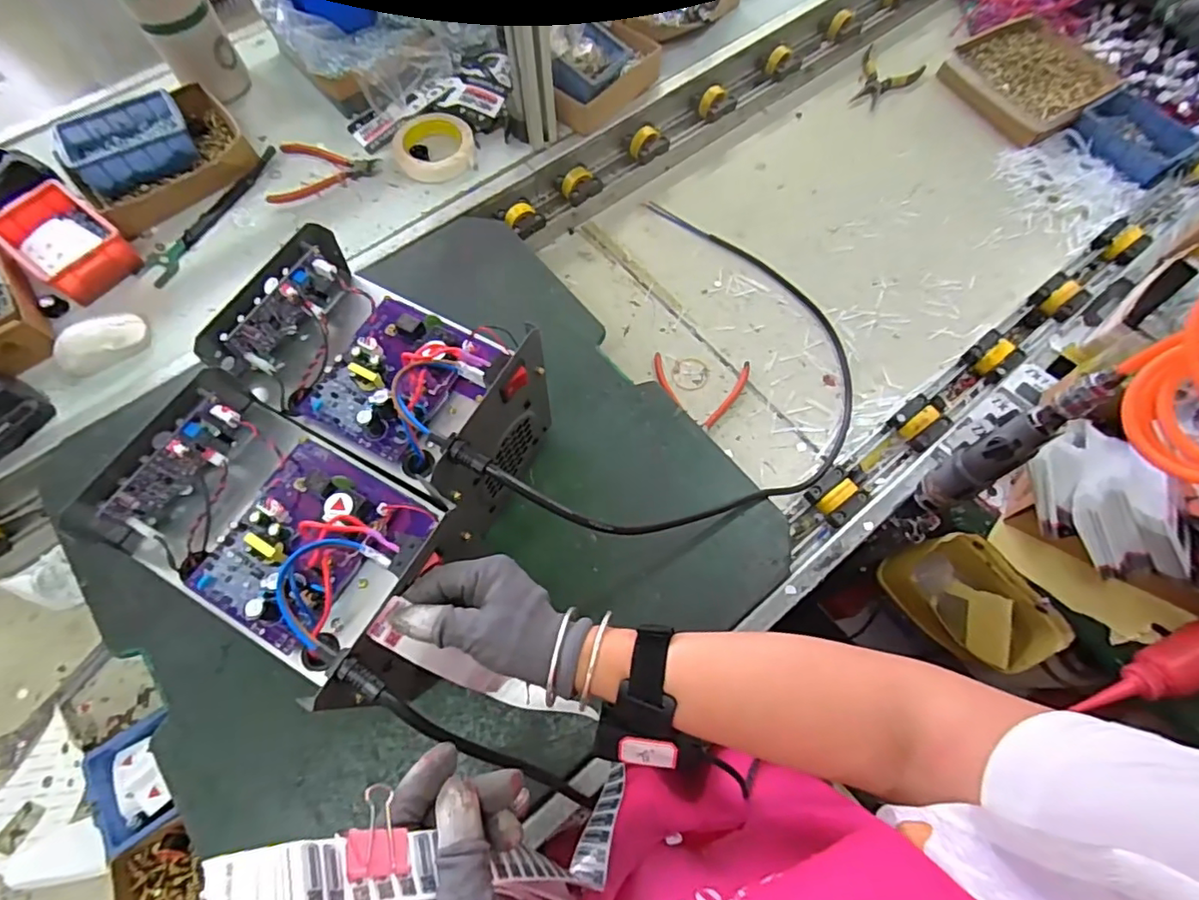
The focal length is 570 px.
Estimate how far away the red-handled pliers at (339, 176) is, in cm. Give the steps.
Edge pixels: (266, 200), (377, 159)
True size across the view: about 16.2 cm
Size in pixels = sqrt((377 - 266)^2 + (200 - 159)^2) = 118 px
Depth = focal length * true size / size in pixels = 570 * 16.2 / 118 = 78.3 cm
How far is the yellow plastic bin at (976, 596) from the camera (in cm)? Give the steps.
Edge pixels: (914, 546), (1036, 666)
True size across the view: about 19.0 cm
Size in pixels = sqrt((1036 - 914)^2 + (666 - 546)^2) = 171 px
Depth = focal length * true size / size in pixels = 570 * 19.0 / 171 = 63.3 cm
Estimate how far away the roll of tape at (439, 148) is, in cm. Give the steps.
Edge pixels: (391, 147), (476, 147)
True size across the view: about 11.6 cm
Size in pixels = 476 - 391 = 85 px
Depth = focal length * true size / size in pixels = 570 * 11.6 / 85 = 77.8 cm
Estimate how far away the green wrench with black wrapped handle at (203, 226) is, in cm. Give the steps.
Edge pixels: (274, 146), (153, 284)
True size across the view: about 24.4 cm
Size in pixels = sqrt((274 - 153)^2 + (284 - 146)^2) = 184 px
Depth = focal length * true size / size in pixels = 570 * 24.4 / 184 = 75.6 cm
